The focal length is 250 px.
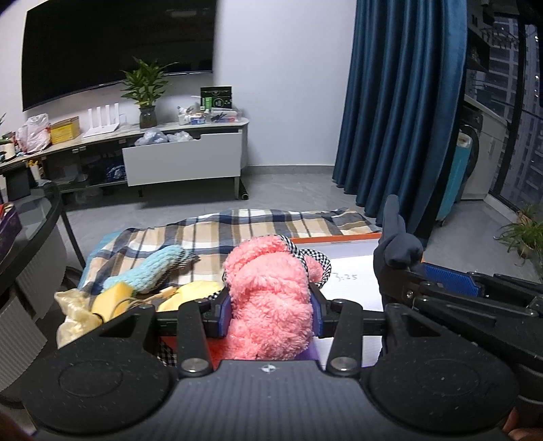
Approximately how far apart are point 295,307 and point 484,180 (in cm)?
267.4

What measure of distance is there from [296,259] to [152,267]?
0.28 meters

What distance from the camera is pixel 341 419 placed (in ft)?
0.13

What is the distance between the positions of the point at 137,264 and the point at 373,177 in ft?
4.43

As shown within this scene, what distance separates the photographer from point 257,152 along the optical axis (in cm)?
172.3

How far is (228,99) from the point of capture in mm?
1374

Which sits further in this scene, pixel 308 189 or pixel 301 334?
pixel 308 189

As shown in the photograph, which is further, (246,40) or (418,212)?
(246,40)

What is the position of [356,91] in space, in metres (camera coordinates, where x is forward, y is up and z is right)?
(1.363, 0.890, 0.550)

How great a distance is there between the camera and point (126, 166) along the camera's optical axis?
1.09 m

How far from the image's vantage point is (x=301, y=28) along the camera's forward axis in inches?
49.21

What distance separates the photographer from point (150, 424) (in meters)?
0.04

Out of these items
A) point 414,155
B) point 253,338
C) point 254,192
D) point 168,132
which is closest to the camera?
point 253,338

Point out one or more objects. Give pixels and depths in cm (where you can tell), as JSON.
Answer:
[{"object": "TV cabinet", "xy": [183, 159], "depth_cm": 116.1}, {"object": "fluffy pink plush", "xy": [271, 298], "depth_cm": 11.5}, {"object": "light blue plush", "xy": [149, 271], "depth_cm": 34.0}, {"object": "plaid blanket", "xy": [237, 227], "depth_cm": 52.0}, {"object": "dark glass table", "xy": [30, 224]}]

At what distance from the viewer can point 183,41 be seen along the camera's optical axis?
1.12 metres

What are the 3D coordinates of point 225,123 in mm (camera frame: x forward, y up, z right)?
(1227, 560, -231)

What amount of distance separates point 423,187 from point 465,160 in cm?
49.6

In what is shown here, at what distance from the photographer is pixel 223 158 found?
122.0 centimetres
